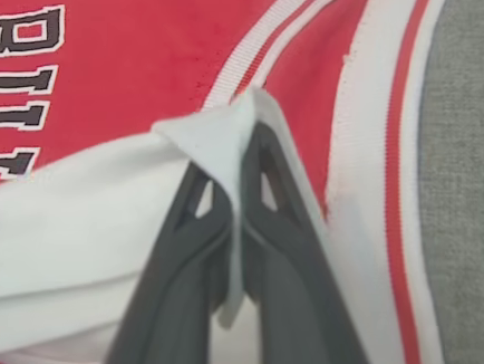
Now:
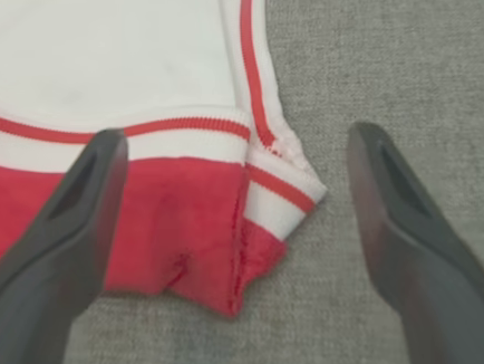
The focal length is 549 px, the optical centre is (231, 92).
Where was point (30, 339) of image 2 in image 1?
on the gripper
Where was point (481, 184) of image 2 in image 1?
out of view
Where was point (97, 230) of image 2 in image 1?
on the gripper
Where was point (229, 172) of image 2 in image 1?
out of view
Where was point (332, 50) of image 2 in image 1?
out of view
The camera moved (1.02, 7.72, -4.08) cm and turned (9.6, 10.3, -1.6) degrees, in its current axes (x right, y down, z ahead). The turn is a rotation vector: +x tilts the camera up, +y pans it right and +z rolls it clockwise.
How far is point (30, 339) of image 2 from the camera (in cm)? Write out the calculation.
Same point in image 1: it moves with the camera, so can't triangulate
Estimated depth ≈ 6.8 cm
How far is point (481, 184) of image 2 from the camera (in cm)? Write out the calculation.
Same point in image 1: out of view, so can't triangulate
Estimated depth ≈ 12.4 cm
